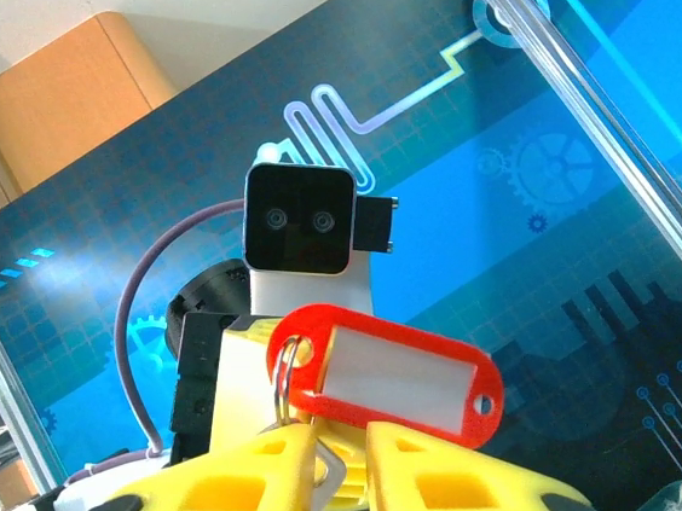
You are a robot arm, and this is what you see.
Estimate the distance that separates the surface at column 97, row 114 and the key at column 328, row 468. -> Estimated: 2033 millimetres.
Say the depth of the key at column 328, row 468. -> Estimated at 103 millimetres.
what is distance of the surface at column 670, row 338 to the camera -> About 720 millimetres.
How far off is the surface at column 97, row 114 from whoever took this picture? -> 1807 millimetres.
